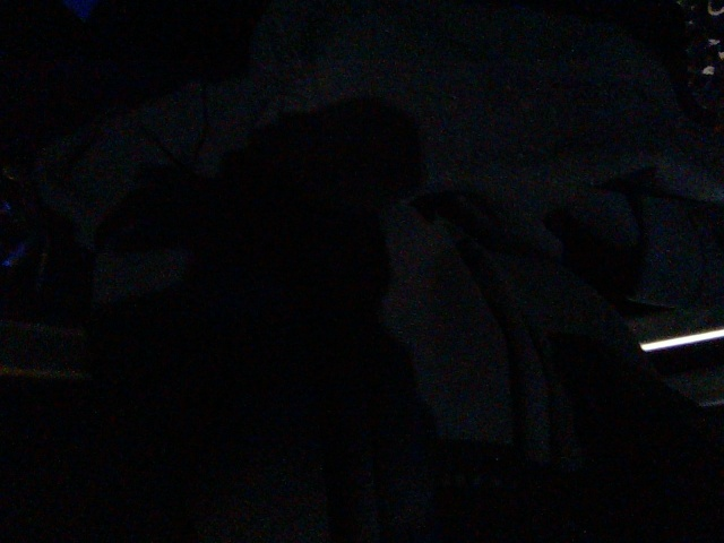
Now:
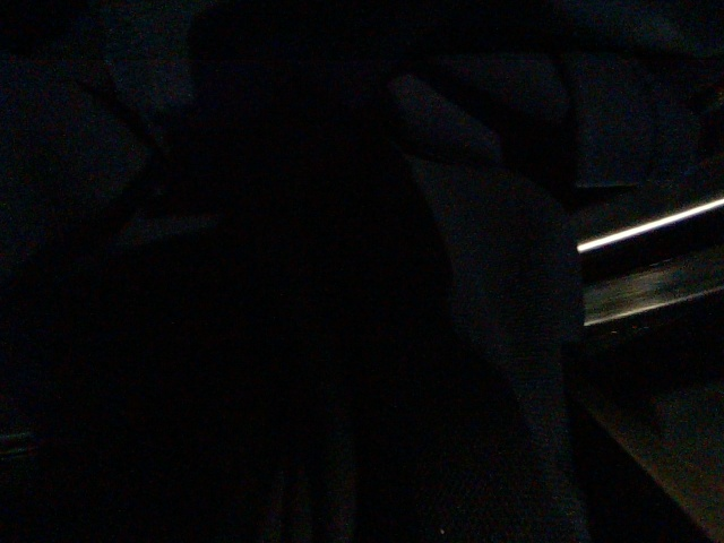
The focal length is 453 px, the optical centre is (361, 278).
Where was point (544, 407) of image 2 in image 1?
on the gripper
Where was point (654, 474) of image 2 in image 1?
on the gripper
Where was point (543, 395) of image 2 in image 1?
on the gripper
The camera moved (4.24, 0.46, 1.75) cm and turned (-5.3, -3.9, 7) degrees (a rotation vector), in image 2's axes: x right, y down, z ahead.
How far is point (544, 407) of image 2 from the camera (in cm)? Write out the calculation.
In image 1: it moves with the camera, so can't triangulate
Depth by eye ~ 7.8 cm
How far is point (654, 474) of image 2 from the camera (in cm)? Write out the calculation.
In image 1: it moves with the camera, so can't triangulate
Depth by eye ~ 6.4 cm
